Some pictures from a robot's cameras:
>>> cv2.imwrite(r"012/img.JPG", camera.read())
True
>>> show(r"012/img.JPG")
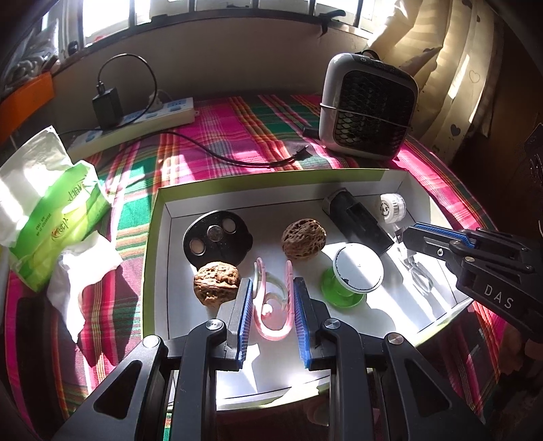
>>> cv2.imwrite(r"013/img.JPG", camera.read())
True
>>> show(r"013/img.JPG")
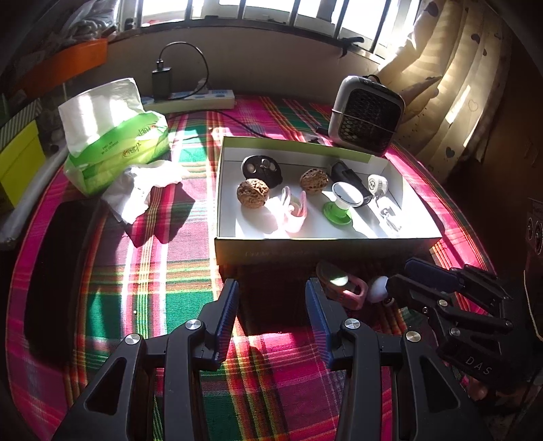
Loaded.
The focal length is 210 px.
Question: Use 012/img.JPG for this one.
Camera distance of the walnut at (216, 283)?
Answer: 112 mm

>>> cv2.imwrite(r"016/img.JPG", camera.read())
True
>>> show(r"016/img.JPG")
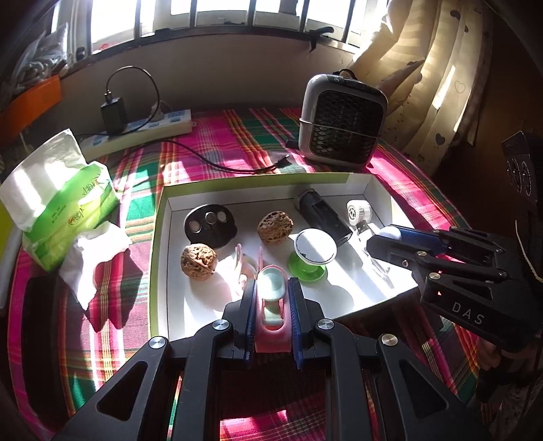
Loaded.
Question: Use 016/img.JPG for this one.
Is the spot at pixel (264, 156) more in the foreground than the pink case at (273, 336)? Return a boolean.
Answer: False

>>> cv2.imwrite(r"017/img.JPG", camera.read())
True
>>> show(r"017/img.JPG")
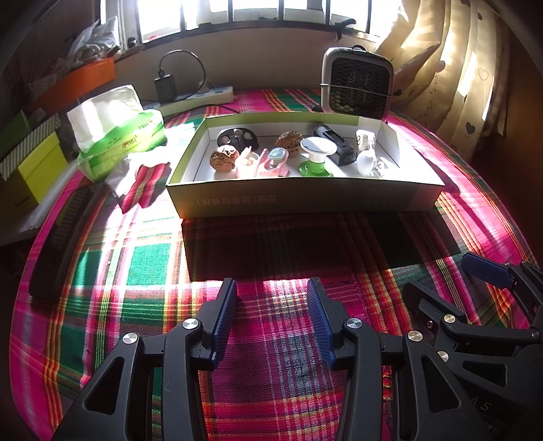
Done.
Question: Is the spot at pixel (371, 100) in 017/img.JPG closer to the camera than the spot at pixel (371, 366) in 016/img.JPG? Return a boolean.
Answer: False

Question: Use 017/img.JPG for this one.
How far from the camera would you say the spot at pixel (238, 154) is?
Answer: 192 mm

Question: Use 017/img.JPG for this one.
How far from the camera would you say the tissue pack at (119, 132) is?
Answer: 223 mm

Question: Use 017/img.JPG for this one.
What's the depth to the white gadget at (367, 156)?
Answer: 182 mm

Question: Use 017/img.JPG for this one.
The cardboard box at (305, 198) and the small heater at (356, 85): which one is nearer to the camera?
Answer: The cardboard box

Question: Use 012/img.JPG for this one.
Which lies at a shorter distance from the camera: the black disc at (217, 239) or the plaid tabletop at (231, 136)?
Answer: The black disc

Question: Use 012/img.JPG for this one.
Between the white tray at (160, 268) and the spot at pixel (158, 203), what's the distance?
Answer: 48 mm

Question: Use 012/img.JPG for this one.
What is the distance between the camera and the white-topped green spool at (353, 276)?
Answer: 110 mm

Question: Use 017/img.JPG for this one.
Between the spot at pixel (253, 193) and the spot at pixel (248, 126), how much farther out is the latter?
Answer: 95 mm

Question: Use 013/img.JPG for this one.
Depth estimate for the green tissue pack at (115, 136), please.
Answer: 186 mm

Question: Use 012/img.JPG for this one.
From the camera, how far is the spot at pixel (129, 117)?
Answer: 262 mm

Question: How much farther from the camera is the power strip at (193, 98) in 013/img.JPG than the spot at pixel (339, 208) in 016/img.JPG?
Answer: 96 mm

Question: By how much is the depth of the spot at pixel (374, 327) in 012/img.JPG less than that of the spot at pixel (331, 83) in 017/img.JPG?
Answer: 136 mm

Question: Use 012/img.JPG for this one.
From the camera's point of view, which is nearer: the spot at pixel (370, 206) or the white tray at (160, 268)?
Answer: The white tray at (160, 268)

